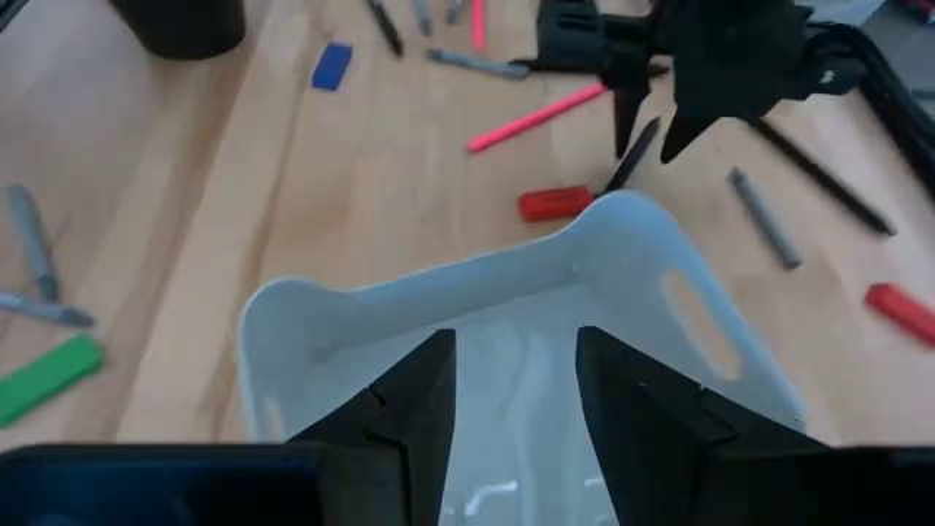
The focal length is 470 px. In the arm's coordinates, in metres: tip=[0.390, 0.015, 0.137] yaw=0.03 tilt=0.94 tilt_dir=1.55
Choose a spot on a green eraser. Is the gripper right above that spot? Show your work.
Green eraser: at (73, 360)
Spot straight below the gripper: (468, 463)
Gap right in the picture ≈ -0.199 m
Gap up in the picture ≈ 0.042 m
Picture right, in the arm's axes = (cos(yaw), sin(yaw)) = (cos(0.03), sin(0.03)) = (1.000, 0.030)
Picture up, in the arm's axes = (-sin(yaw), cos(yaw)) = (-0.030, 1.000)
Move = gap right × picture right + gap up × picture up = -0.199 × (1.000, 0.030) + 0.042 × (-0.030, 1.000) = (-0.200, 0.036) m
Goal = tip + move = (0.390, 0.015) + (-0.200, 0.036) = (0.190, 0.051) m
Distance to move = √((-0.200)² + 0.036²) = 0.203 m
Lined up (within 0.02 m)? 0.203 ≥ 0.02, so no
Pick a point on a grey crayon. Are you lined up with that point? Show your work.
Grey crayon: at (767, 224)
Spot straight below the gripper: (468, 463)
Gap right in the picture ≈ 0.211 m
Gap up in the picture ≈ 0.163 m
Picture right, in the arm's axes = (cos(yaw), sin(yaw)) = (cos(0.03), sin(0.03)) = (1.000, 0.030)
Picture up, in the arm's axes = (-sin(yaw), cos(yaw)) = (-0.030, 1.000)
Move = gap right × picture right + gap up × picture up = 0.211 × (1.000, 0.030) + 0.163 × (-0.030, 1.000) = (0.206, 0.169) m
Goal = tip + move = (0.390, 0.015) + (0.206, 0.169) = (0.596, 0.184) m
Distance to move = √(0.206² + 0.169²) = 0.266 m
Lined up (within 0.02 m)? 0.266 ≥ 0.02, so no
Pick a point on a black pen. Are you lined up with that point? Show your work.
Black pen: at (382, 22)
Spot straight below the gripper: (468, 463)
Gap right in the picture ≈ -0.079 m
Gap up in the picture ≈ 0.353 m
Picture right, in the arm's axes = (cos(yaw), sin(yaw)) = (cos(0.03), sin(0.03)) = (1.000, 0.030)
Picture up, in the arm's axes = (-sin(yaw), cos(yaw)) = (-0.030, 1.000)
Move = gap right × picture right + gap up × picture up = -0.079 × (1.000, 0.030) + 0.353 × (-0.030, 1.000) = (-0.090, 0.351) m
Goal = tip + move = (0.390, 0.015) + (-0.090, 0.351) = (0.300, 0.366) m
Distance to move = √((-0.090)² + 0.351²) = 0.362 m
Lined up (within 0.02 m)? 0.362 ≥ 0.02, so no
